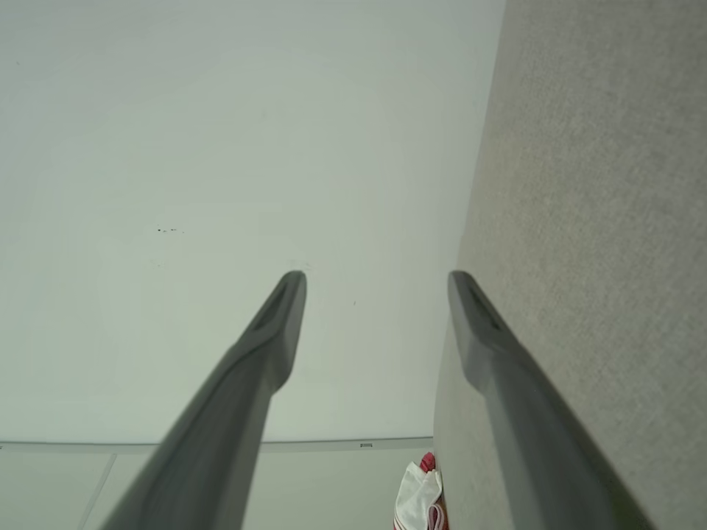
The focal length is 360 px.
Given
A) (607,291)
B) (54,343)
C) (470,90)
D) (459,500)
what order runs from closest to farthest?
(607,291) < (459,500) < (470,90) < (54,343)

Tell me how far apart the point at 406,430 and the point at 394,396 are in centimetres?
20.9

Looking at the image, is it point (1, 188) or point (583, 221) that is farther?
point (1, 188)

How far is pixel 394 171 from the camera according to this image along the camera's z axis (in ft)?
1.99

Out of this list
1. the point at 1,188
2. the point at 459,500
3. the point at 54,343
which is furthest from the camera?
the point at 54,343

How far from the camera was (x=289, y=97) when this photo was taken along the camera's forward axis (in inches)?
21.43

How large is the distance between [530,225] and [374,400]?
893 millimetres

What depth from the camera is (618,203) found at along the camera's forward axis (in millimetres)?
161

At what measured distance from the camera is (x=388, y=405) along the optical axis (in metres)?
1.05

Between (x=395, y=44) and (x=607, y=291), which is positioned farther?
(x=395, y=44)

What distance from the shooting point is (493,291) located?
0.32 meters

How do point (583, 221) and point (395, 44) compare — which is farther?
point (395, 44)

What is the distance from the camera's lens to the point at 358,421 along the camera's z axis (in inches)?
43.70

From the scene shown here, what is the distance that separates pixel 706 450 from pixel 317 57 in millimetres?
563

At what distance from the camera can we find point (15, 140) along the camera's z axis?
1.994 ft

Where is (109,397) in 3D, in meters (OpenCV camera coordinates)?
(-0.699, 0.379, 1.054)

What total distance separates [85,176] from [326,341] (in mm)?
582

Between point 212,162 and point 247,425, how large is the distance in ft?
2.04

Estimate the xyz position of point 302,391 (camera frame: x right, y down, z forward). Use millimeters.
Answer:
(-143, 355, 1020)

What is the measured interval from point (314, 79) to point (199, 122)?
19.8 centimetres

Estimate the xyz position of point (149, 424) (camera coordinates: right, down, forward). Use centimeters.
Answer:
(-63.5, 49.6, 114.3)

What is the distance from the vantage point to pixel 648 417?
0.15 m

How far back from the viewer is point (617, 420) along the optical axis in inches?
6.55
